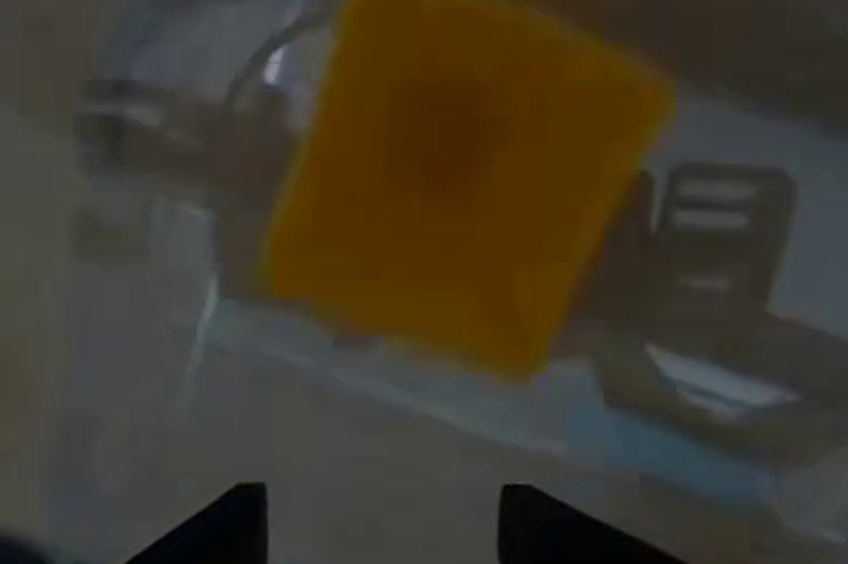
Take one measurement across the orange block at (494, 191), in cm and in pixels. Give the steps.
Actual size: about 3.4 cm
Edges: (317, 121), (601, 234)
Size in the image = sqrt((601 - 317)^2 + (234 - 121)^2) = 306 px
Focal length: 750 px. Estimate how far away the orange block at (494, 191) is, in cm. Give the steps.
Depth = focal length * actual size / size in the image = 750 * 3.4 / 306 = 8.3 cm
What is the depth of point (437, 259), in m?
0.08
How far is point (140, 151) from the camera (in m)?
0.14
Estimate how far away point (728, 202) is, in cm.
12.4
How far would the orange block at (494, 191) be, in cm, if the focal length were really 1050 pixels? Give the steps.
Depth = focal length * actual size / size in the image = 1050 * 3.4 / 306 = 11.7 cm
